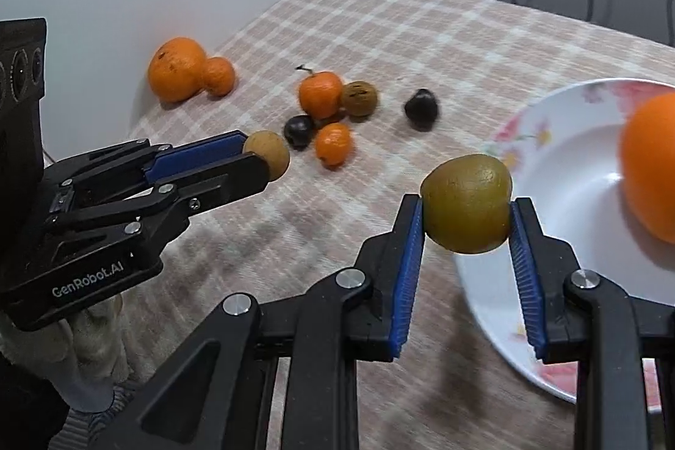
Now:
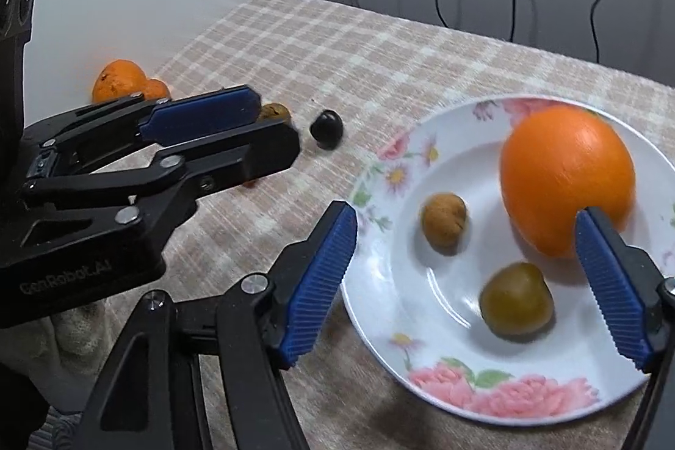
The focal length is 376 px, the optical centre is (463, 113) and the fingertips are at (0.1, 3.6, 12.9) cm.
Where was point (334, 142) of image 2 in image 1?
[429, 123]
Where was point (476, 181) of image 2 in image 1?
[587, 164]
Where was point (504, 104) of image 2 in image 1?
[611, 87]
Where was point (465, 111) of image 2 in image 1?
[574, 93]
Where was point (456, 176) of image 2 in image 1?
[567, 160]
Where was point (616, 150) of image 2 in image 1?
out of view
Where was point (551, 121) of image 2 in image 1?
[673, 107]
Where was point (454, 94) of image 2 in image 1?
[552, 76]
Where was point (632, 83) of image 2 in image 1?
out of view
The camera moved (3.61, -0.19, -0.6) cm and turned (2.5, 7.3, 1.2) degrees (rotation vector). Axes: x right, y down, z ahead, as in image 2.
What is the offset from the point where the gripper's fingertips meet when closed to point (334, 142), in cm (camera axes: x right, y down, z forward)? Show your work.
Same point in image 1: (429, 123)
Lens distortion: too large to triangulate
Estimated depth ≈ 24.9 cm
Right of the camera ≈ -8.9 cm
Down from the camera ≈ 2.1 cm
Offset = (right, down, depth) - fingertips = (-8.9, 2.1, 24.9) - (0.1, 3.6, 12.9) = (-9.0, -1.5, 12.0) cm
Between the fingers? no
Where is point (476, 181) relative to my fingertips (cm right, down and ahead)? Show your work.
Same point in image 1: (587, 164)
Lens distortion: too large to triangulate
Estimated depth ≈ 21.5 cm
Right of the camera = (x - centre x) · depth / focal length = (476 - 463) · 21.5 / 376 = 0.7 cm
Down from the camera = (y - centre y) · depth / focal length = (181 - 113) · 21.5 / 376 = 3.9 cm
Offset = (right, down, depth) - fingertips = (0.7, 3.9, 21.5) - (0.1, 3.6, 12.9) = (0.6, 0.3, 8.6) cm
Between the fingers? no
